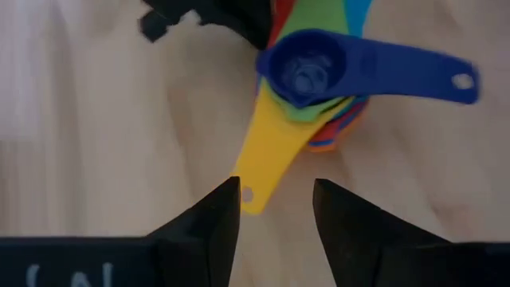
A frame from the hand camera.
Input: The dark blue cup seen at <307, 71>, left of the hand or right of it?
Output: Right.
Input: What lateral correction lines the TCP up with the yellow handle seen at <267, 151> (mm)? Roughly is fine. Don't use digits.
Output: Left by four millimetres.
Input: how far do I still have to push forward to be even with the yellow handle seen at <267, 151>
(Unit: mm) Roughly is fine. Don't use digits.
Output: Fifty-four millimetres.
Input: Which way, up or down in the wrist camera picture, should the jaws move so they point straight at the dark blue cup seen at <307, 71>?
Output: Up.
